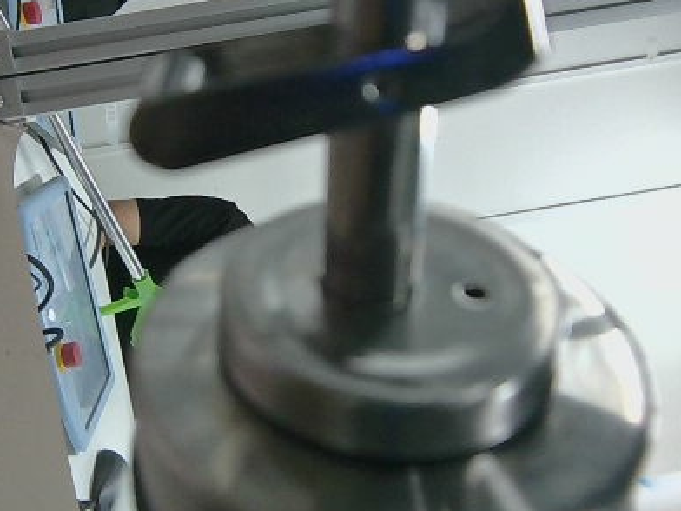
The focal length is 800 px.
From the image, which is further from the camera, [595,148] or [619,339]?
[595,148]

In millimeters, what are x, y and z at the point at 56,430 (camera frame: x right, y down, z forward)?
(-220, 136, 619)

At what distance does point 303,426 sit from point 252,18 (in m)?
0.472

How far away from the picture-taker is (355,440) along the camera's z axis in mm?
132

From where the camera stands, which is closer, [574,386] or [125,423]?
[574,386]

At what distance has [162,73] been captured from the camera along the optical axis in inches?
5.37

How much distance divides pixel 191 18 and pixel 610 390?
476 mm

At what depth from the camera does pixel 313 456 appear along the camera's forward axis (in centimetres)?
13.5

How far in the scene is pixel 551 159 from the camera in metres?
2.653

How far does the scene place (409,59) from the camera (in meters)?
0.128

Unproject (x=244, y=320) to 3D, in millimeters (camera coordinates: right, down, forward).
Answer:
(-17, 12, 145)

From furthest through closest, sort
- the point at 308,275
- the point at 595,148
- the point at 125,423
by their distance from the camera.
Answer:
the point at 595,148 → the point at 125,423 → the point at 308,275

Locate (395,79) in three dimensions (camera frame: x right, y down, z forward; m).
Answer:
(0.009, -0.028, 0.128)

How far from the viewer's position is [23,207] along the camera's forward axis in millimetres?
849

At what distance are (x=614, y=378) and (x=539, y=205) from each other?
260.6cm

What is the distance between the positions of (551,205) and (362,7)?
2.651 m

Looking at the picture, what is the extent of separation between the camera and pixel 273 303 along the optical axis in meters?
0.147

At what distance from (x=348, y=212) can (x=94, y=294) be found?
1.007m

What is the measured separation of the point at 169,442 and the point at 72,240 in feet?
3.121

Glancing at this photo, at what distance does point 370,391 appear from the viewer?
0.131 meters

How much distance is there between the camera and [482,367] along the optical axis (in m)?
0.135

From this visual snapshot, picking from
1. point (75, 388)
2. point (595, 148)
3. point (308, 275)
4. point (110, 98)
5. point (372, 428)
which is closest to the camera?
point (372, 428)

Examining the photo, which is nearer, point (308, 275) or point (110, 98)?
point (308, 275)
